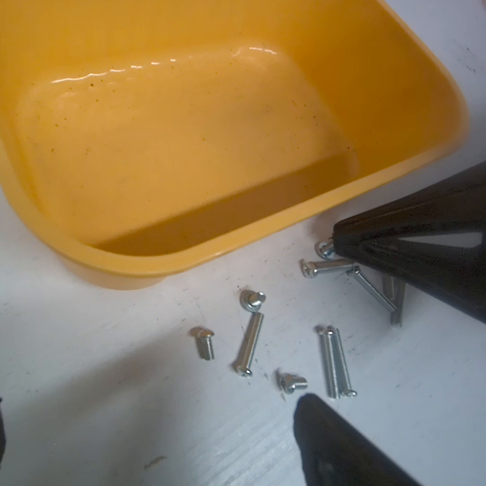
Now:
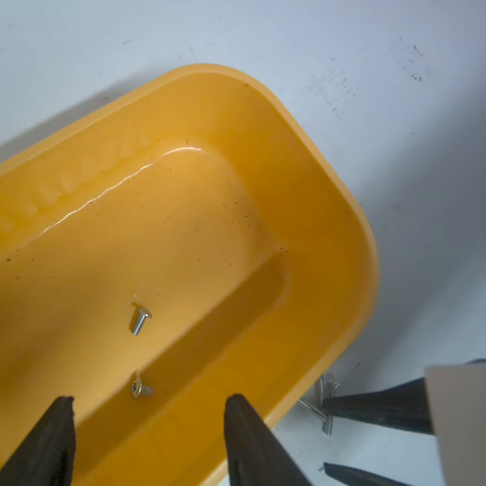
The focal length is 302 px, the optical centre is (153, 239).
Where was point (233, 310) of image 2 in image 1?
[299, 184]
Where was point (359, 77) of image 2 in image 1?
hidden
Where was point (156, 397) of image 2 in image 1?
[216, 232]
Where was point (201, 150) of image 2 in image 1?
[276, 54]
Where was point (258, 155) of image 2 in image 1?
[336, 49]
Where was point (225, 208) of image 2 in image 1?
[295, 105]
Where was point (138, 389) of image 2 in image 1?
[199, 219]
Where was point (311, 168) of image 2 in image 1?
[395, 38]
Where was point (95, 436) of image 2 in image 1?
[150, 247]
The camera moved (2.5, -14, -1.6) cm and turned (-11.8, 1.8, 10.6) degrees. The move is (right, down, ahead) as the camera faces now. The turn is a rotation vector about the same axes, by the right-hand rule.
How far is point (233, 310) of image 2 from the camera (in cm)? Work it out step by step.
In image 1: (299, 184)
Lens distortion: small
With the camera's turn undone = (299, 184) rotated by (11.8, -1.8, -10.6) degrees = (278, 91)
Disparity in y = 91 − 310 = -219 px
Pixels from centre = 91 − 239 = -148 px
Depth = (focal length × move down − pixels from centre × move ahead) ÷ disparity = (302 × (-14) − (-148) × (-1.6)) ÷ (-219) = (-4228 − 236.8) ÷ (-219) = -4464.8 ÷ (-219) = 20.4 cm
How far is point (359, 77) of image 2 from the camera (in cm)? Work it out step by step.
In image 1: hidden, so can't triangulate
Depth by eye ≈ 28.2 cm
